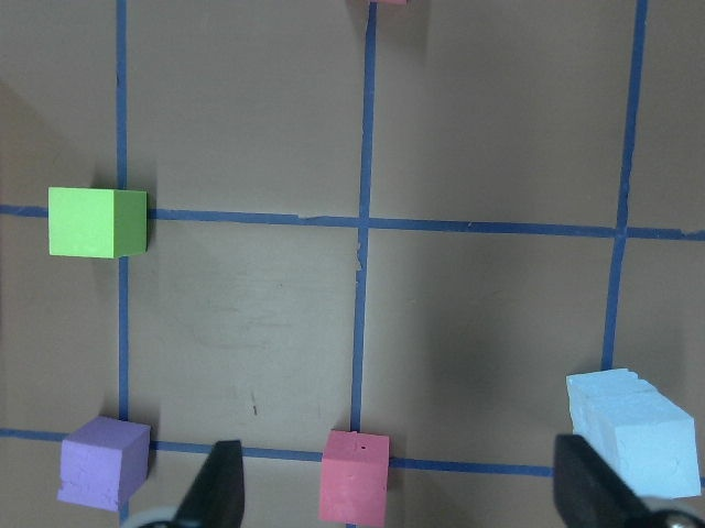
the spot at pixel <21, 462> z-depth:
21 in.
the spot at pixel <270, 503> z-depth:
21 in.
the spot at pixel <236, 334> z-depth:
20 in.
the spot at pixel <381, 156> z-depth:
19 in.
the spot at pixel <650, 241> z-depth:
19 in.
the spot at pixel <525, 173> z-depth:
19 in.
